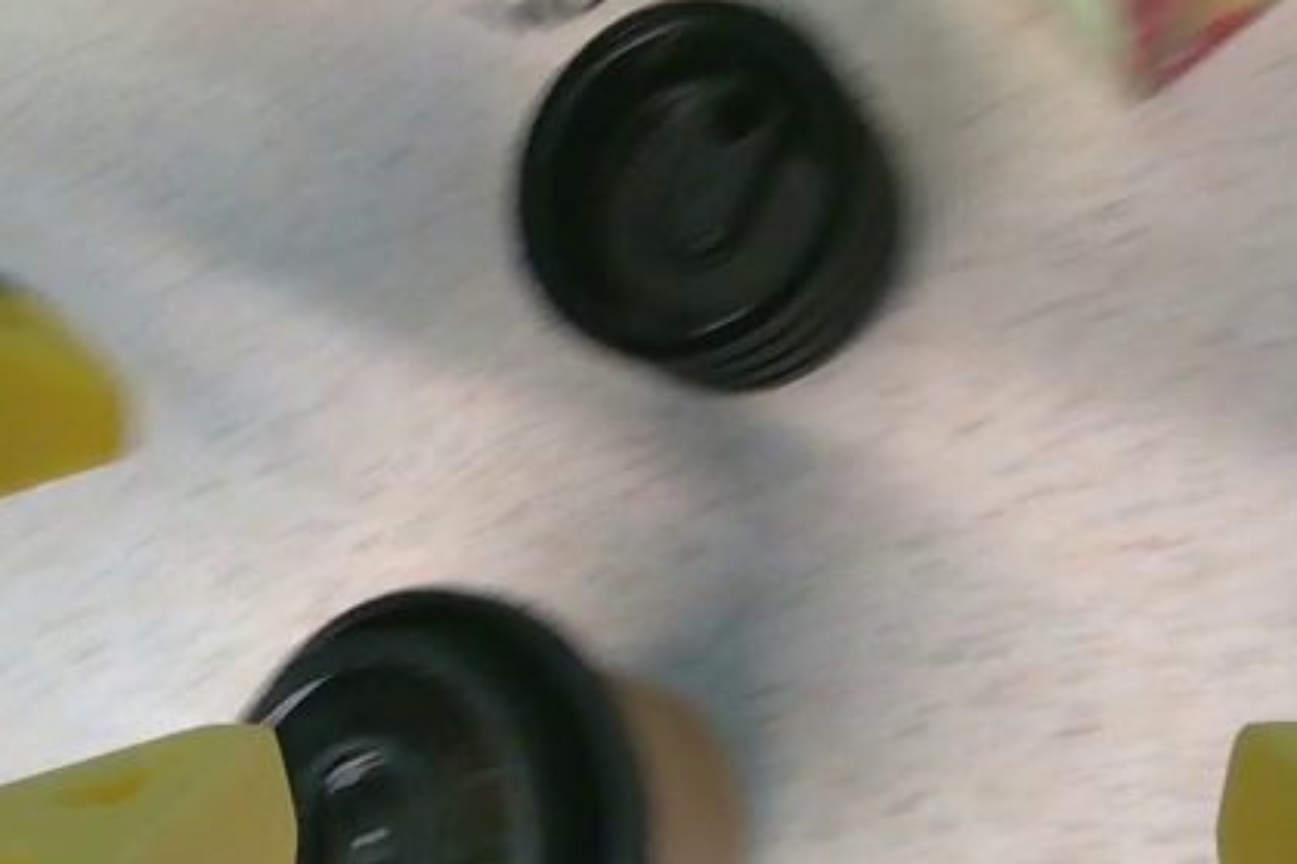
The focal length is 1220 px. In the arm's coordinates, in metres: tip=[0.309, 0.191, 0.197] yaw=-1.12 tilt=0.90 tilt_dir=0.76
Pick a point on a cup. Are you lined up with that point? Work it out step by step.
Cup: at (521, 819)
Where the gripper would land, going straight down: (1069, 803)
Gap right in the picture ≈ -0.069 m
Gap up in the picture ≈ -0.003 m
Picture right, in the arm's axes = (cos(yaw), sin(yaw)) = (cos(-1.12), sin(-1.12)) = (0.436, -0.900)
Picture up, in the arm's axes = (-sin(yaw), cos(yaw)) = (0.900, 0.436)
Move = gap right × picture right + gap up × picture up = -0.069 × (0.436, -0.900) + (-0.003) × (0.900, 0.436) = (-0.033, 0.061) m
New position = tip + move = (0.309, 0.191) + (-0.033, 0.061) = (0.276, 0.252) m
Distance to move = √((-0.033)² + 0.061²) = 0.069 m
Lined up (within 0.02 m)? 0.069 ≥ 0.02, so no
